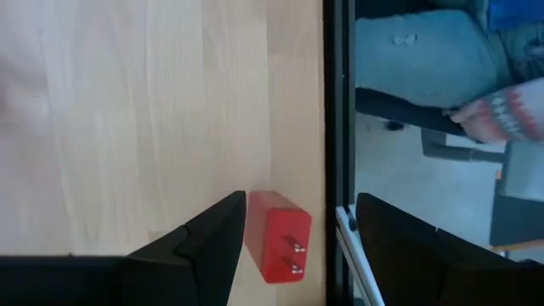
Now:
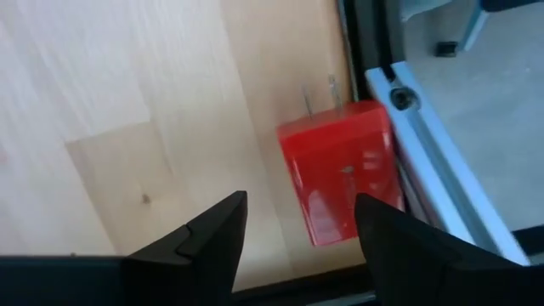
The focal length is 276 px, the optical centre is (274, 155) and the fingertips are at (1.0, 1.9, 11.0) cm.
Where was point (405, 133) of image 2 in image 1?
[356, 245]
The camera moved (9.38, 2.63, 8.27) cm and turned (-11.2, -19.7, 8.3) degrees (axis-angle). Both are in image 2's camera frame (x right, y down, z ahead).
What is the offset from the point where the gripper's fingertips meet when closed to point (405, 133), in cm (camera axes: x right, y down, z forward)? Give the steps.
Same point in image 1: (356, 245)
Lens distortion: small
With the camera's turn undone = (356, 245) rotated by (11.2, 19.7, -8.3) degrees = (480, 177)
Disparity in x = 480 − 405 = 75 px
Pixels from centre = 480 − 274 = 206 px
Depth = (focal length × move right − pixels from centre × move ahead) ÷ disparity = (276 × 9.38 − 206 × 8.27) ÷ 75 = (2588.88 − 1703.62) ÷ 75 = 885.26 ÷ 75 = 11.8 cm
Right of the camera = (x − centre x) × depth ÷ focal length = (405 − 274) × 11.8 ÷ 276 = 5.6 cm
Down from the camera = (y − centre y) × depth ÷ focal length = (133 − 155) × 11.8 ÷ 276 = -0.9 cm
Offset = (right, down, depth) − fingertips = (5.6, -0.9, 11.8) − (1.0, 1.9, 11.0) = (4.6, -2.8, 0.8) cm
Would the fingertips close on that exact spot? no
